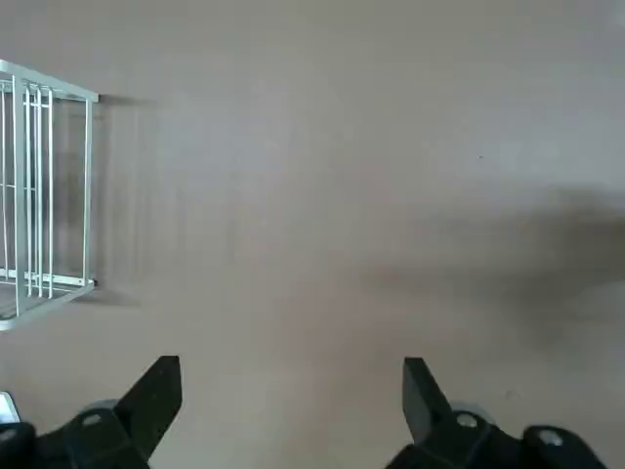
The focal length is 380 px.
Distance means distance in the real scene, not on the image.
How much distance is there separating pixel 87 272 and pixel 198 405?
29.7 centimetres

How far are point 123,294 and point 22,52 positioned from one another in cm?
40.6

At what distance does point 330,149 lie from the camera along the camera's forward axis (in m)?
0.580

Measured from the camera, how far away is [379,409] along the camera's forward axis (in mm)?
643

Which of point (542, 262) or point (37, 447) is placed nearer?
point (37, 447)

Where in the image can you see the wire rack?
(38, 195)

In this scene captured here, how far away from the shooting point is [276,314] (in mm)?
626

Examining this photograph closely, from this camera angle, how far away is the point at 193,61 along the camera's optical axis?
570mm

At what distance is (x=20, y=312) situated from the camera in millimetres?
486

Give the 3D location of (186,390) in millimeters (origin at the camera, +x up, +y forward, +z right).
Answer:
(-262, 656, -223)

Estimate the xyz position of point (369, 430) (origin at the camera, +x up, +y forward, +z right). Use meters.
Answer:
(-0.329, 0.650, 0.096)

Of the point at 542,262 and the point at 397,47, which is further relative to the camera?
the point at 542,262

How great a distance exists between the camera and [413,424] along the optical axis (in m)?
0.120

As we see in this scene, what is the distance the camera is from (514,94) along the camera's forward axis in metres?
0.553

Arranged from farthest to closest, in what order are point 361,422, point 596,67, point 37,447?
1. point 361,422
2. point 596,67
3. point 37,447

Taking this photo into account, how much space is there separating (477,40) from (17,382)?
94.9cm

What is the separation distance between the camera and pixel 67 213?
0.615 meters

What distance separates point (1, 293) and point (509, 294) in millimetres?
847
